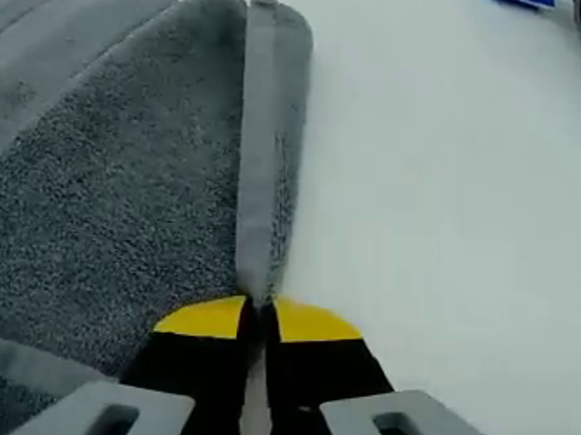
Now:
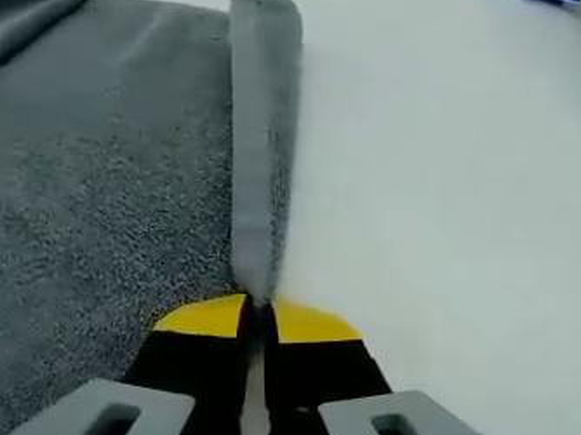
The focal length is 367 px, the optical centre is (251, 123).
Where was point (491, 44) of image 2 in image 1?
[481, 51]
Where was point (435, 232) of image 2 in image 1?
[462, 232]
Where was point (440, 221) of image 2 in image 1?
[465, 222]
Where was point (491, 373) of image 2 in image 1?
[524, 350]
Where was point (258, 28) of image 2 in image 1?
[275, 42]
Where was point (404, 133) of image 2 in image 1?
[421, 141]
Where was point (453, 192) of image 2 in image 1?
[471, 194]
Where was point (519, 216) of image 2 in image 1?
[527, 212]
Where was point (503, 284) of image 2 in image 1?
[523, 273]
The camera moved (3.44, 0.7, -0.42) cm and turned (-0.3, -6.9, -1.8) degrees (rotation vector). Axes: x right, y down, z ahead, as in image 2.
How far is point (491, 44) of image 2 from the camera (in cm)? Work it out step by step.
Same point in image 1: (481, 51)
Lens distortion: too large to triangulate
Depth by eye ≈ 22.8 cm
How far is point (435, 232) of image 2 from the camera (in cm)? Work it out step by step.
Same point in image 1: (462, 232)
Lens distortion: too large to triangulate
Depth by eye ≈ 13.4 cm
